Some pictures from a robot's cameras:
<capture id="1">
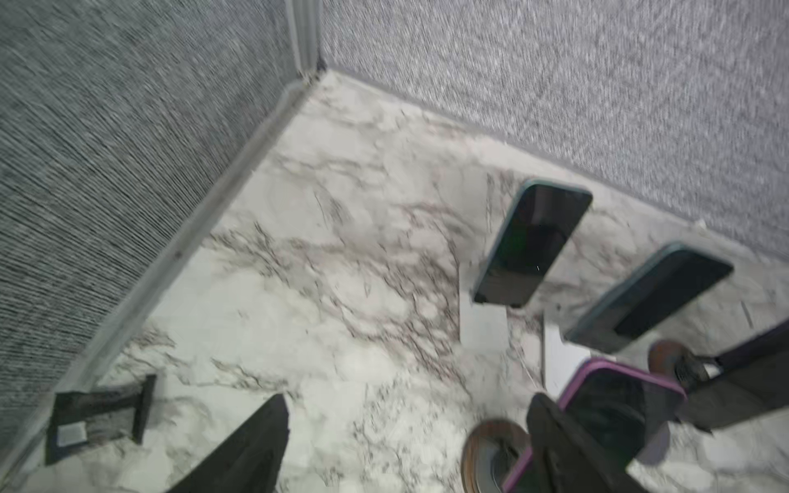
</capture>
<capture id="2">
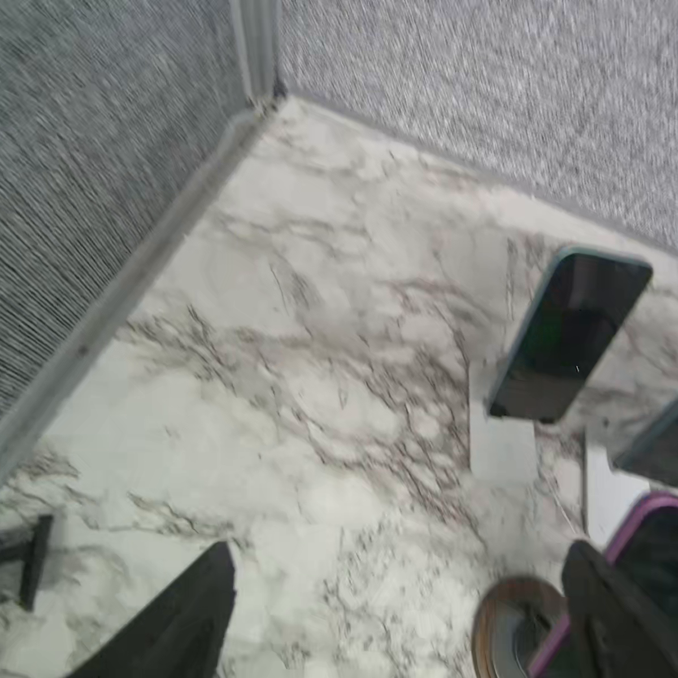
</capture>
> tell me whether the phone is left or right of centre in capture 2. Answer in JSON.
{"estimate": "right"}
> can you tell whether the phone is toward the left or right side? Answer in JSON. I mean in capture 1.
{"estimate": "right"}
